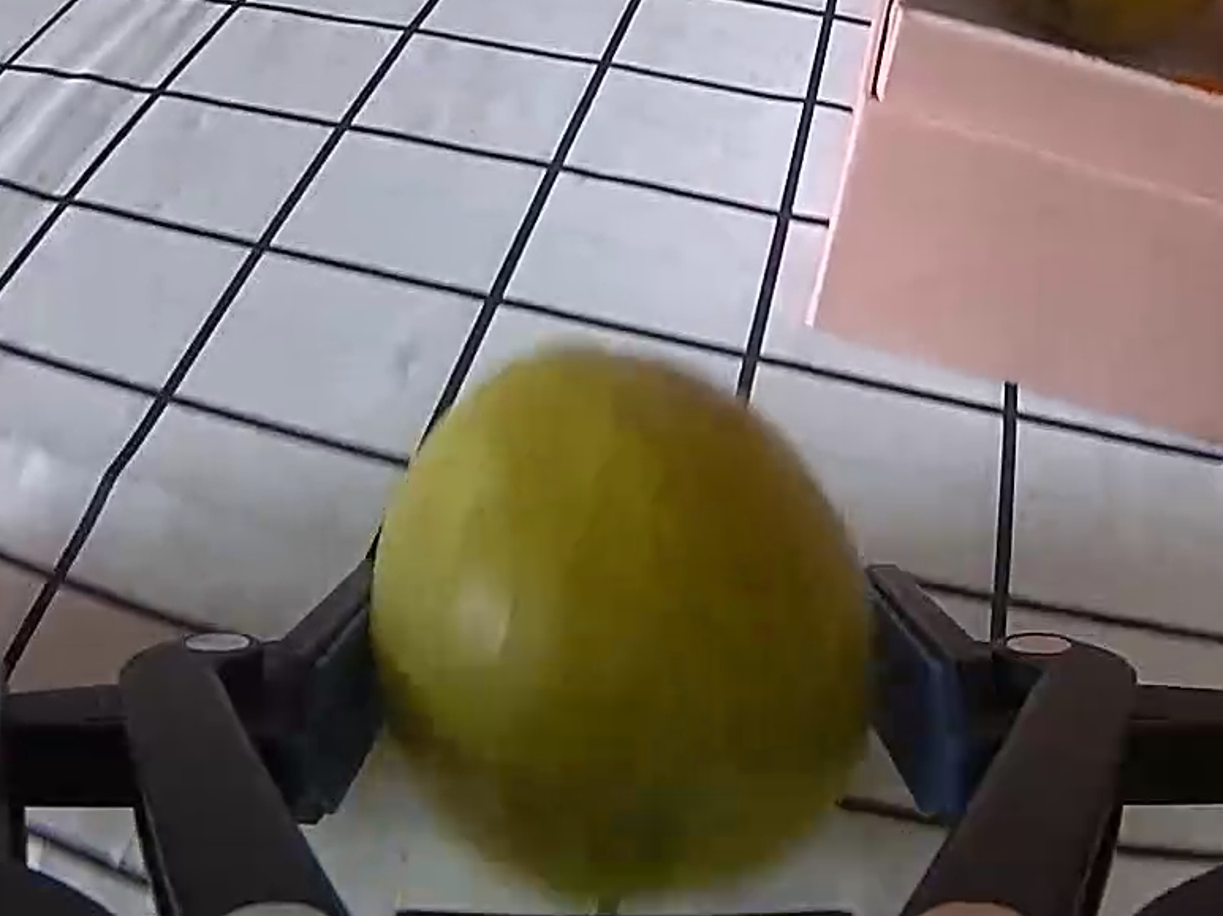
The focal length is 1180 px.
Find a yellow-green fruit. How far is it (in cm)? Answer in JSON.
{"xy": [624, 638], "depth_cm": 9.7}
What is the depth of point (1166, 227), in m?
0.170
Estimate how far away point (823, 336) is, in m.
0.210
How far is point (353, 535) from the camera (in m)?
0.175
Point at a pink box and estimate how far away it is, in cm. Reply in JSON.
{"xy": [1116, 238], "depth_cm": 17.5}
